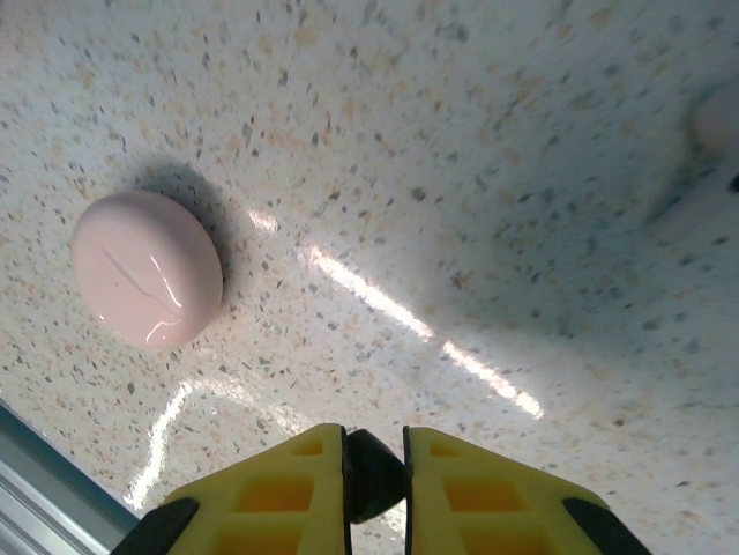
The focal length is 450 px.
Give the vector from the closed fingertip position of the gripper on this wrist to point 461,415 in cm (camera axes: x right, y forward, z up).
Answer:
(2.4, 3.5, -0.3)

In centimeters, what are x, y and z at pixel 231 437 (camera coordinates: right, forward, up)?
(-5.1, 16.4, -5.6)

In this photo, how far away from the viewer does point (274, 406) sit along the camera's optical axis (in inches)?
5.97

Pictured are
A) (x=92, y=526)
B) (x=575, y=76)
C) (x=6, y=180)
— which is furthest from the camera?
(x=92, y=526)

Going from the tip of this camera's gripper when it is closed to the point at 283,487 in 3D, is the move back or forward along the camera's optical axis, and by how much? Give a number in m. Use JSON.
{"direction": "back", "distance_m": 0.023}

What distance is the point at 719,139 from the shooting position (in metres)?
0.084

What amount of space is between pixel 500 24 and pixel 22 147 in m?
0.160

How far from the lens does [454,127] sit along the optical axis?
10.5 cm

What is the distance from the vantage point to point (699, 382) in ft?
0.341

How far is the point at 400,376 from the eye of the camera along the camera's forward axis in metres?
0.131

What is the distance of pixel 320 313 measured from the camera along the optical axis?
13.4cm

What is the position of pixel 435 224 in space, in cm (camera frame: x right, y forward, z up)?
(1.6, 11.4, 1.4)

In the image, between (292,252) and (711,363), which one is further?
(292,252)

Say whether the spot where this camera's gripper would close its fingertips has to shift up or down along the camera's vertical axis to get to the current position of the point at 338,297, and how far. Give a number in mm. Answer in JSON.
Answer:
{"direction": "up", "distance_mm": 30}

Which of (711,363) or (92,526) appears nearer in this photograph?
(711,363)

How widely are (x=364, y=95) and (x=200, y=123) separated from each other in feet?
0.165

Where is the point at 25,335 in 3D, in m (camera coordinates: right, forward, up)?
(-0.145, 0.188, -0.023)

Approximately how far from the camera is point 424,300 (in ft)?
0.398

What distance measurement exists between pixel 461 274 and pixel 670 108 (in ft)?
0.184

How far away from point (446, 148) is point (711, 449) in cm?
9.6

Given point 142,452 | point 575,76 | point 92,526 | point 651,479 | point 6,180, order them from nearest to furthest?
point 575,76
point 651,479
point 6,180
point 142,452
point 92,526

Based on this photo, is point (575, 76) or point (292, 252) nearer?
point (575, 76)

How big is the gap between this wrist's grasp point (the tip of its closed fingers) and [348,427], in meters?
0.053

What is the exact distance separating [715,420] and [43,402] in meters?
0.246

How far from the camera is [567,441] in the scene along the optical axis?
4.71 inches

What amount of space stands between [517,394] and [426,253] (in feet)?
0.148

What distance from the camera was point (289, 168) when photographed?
0.123 meters
